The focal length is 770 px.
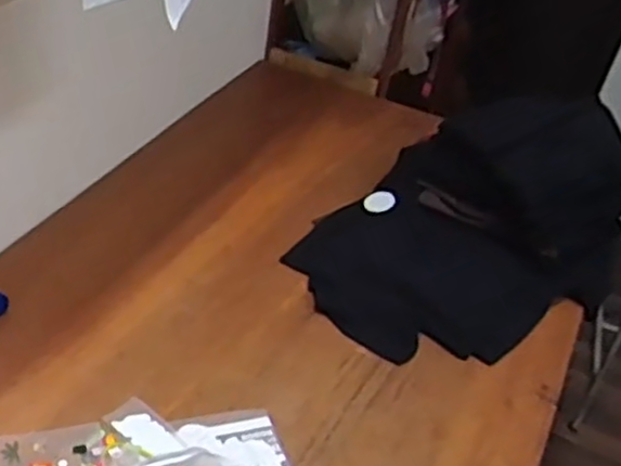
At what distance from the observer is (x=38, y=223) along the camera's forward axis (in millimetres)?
1336

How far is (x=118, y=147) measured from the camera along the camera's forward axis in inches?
61.28

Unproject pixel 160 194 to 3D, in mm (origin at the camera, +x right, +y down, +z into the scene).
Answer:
(-301, -78, 1536)

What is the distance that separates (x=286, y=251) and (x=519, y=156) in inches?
16.90

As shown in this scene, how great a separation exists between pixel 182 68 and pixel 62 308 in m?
0.724

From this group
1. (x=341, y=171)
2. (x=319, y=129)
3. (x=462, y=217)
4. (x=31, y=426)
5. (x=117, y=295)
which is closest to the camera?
(x=31, y=426)

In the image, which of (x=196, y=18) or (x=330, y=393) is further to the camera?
(x=196, y=18)

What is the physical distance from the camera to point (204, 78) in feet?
5.955

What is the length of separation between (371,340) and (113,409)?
18.17 inches

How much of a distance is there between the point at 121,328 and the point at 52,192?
1.084 feet

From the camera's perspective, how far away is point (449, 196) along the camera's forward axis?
145.1cm

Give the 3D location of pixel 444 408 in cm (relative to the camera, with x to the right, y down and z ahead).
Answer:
(19.9, 26.4, 118.1)

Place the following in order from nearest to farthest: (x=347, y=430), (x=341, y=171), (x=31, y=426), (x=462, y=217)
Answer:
(x=31, y=426) < (x=347, y=430) < (x=462, y=217) < (x=341, y=171)

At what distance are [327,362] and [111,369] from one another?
335 millimetres

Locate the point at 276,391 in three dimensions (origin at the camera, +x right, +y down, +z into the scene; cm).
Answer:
(-5.0, 23.7, 113.9)

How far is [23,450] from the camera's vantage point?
37.75 inches

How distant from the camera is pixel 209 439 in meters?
1.042

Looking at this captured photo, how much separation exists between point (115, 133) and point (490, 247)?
75.0 cm

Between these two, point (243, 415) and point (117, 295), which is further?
point (117, 295)

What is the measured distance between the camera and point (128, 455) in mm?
978

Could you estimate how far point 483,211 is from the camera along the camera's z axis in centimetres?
142.0

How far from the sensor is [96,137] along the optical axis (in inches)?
57.79

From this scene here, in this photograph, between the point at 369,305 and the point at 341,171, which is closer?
the point at 369,305
